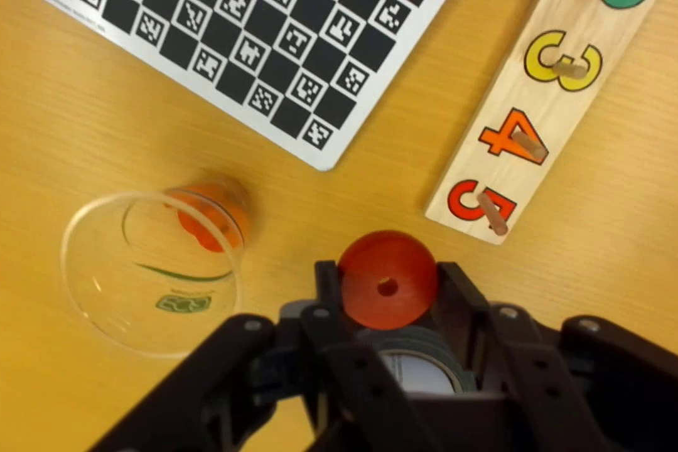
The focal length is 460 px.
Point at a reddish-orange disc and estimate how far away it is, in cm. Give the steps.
Location: (387, 265)
Endpoints: (382, 231), (395, 328)
Size in the image = sqrt((395 - 382)**2 + (328 - 231)**2) = 98 px
Real size ~ 3.3 cm
Distance = focal length * real size / size in the image = 460 * 3.3 / 98 = 15.5 cm
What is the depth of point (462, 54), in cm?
26.8
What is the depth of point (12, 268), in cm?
37.3
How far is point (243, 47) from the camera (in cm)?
27.4
